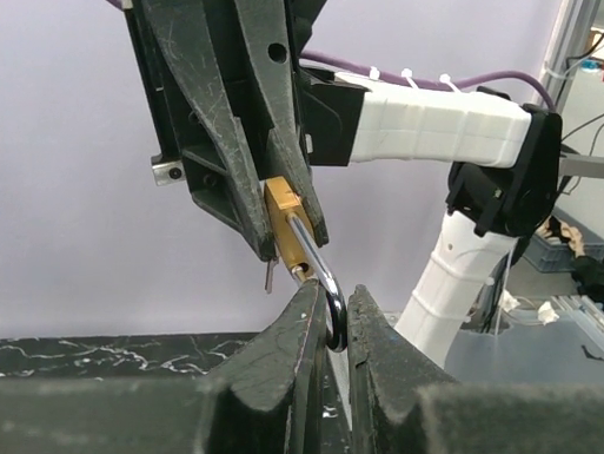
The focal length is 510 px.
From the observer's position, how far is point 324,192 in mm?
781

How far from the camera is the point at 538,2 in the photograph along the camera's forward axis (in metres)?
0.692

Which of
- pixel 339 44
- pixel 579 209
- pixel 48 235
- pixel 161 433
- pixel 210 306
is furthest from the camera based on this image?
pixel 579 209

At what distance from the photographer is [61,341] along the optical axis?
774mm

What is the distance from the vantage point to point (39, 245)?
0.742 meters

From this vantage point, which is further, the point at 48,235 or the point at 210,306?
the point at 210,306

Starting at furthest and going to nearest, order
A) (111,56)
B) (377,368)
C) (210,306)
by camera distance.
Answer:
(210,306), (111,56), (377,368)

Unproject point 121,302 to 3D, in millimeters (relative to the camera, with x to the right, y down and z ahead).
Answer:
(-275, 116, 802)

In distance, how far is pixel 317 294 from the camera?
5.27 inches

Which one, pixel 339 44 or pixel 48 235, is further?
pixel 48 235

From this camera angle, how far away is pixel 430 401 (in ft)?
0.107

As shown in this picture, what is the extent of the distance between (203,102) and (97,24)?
1.636 ft

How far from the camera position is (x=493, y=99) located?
1.449ft

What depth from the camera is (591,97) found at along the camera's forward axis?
2916mm

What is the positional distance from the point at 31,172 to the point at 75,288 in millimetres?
184

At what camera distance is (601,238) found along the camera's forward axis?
2.745 meters

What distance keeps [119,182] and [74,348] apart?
0.257 m

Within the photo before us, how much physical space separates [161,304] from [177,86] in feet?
2.108

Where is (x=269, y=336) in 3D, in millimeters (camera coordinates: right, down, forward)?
(-6, 22, 104)

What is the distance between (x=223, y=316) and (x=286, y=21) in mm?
664

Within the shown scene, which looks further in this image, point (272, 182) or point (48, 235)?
point (48, 235)

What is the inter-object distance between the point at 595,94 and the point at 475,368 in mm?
2745

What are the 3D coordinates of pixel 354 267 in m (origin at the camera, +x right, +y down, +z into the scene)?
(0.091, 0.068, 0.857)
